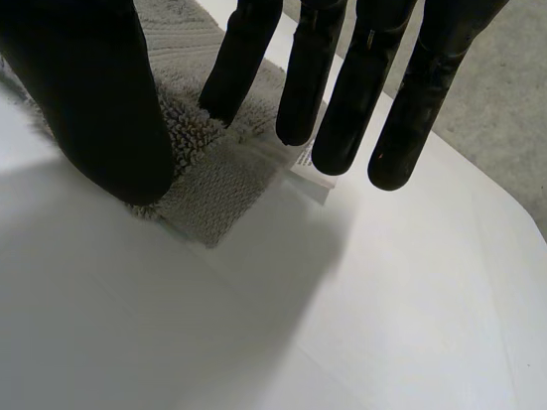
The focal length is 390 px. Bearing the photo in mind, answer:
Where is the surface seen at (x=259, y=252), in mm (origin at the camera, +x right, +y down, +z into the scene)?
(-5, 17, 138)

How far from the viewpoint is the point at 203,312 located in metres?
0.108

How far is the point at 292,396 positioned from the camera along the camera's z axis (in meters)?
0.105

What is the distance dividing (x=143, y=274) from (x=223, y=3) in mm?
406

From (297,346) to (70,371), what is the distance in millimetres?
62

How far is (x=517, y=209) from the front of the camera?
1.696ft

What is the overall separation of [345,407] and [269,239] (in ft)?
0.196

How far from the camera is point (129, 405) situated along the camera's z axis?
8.2cm

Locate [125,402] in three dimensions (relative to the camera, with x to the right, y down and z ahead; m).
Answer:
(-0.031, 0.041, 0.082)

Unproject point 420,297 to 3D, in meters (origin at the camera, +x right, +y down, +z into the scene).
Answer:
(0.068, 0.042, 0.183)

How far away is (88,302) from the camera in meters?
0.091

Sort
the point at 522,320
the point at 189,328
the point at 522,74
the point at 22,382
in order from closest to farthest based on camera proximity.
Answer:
the point at 22,382
the point at 189,328
the point at 522,320
the point at 522,74

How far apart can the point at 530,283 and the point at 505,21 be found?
0.382 meters

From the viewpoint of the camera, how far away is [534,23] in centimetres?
50.4

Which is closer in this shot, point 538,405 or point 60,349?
point 60,349

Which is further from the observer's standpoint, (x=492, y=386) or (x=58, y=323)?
(x=492, y=386)

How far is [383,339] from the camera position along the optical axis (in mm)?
145

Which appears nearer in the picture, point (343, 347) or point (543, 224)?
point (343, 347)

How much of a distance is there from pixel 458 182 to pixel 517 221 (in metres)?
0.107

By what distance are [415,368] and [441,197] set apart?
0.212m

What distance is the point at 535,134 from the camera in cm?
55.0

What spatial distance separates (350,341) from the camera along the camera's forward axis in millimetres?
134

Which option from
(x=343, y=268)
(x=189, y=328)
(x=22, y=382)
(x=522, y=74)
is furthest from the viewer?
(x=522, y=74)
